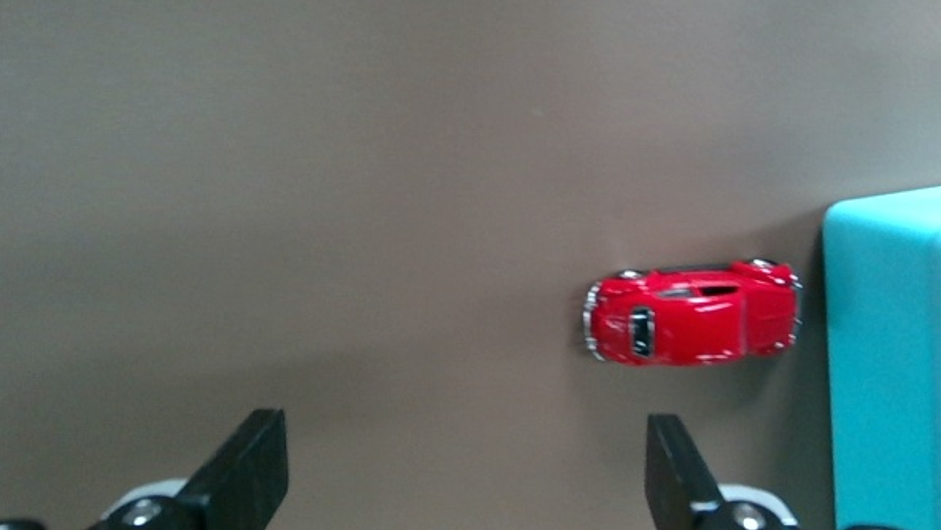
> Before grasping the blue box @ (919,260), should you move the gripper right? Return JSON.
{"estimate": true}
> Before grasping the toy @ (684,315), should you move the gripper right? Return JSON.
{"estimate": true}
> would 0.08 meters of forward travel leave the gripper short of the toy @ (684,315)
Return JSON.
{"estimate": false}
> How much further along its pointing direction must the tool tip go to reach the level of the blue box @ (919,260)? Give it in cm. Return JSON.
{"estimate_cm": 3.0}
